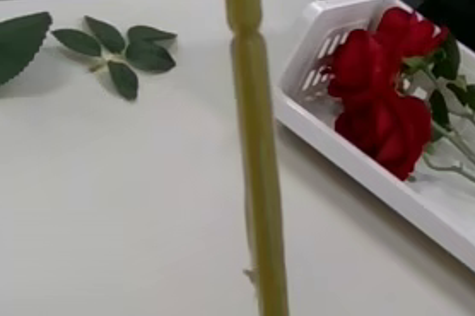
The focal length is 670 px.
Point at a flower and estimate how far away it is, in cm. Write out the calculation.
Pixel: (395, 130)
Endpoints: (365, 106), (423, 149)
Size in the image = √((423 − 365)² + (149 − 106)²) = 72 px
Physical size ≈ 6.7 cm
Distance from the camera = focal length × physical size ÷ size in the image = 670 × 6.7 ÷ 72 = 62.3 cm
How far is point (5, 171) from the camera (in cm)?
42.2
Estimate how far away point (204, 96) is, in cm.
62.6
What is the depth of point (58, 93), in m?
0.518
